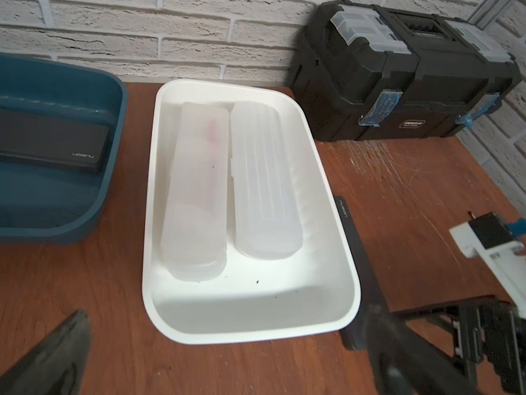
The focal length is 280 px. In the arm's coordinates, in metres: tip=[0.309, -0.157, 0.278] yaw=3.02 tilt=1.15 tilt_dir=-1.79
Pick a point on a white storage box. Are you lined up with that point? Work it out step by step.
White storage box: at (251, 331)
Where the gripper would land if lowered vertically: (173, 370)
Error right in the image ≈ 0.066 m
Error up in the image ≈ 0.025 m
Image right, in the arm's axes = (cos(yaw), sin(yaw)) = (cos(3.02), sin(3.02)) = (-0.993, 0.121)
Image up, in the arm's axes = (-sin(yaw), cos(yaw)) = (-0.121, -0.993)
Move = error right · image right + error up · image up = 0.066 · (-0.993, 0.121) + 0.025 · (-0.121, -0.993) = (-0.069, -0.017) m
Goal = tip + move = (0.309, -0.157) + (-0.069, -0.017) = (0.240, -0.174) m
Length of the move = √((-0.069)² + (-0.017)²) = 0.071 m
Lined up (within 0.02 m)? 0.071 ≥ 0.02, so no
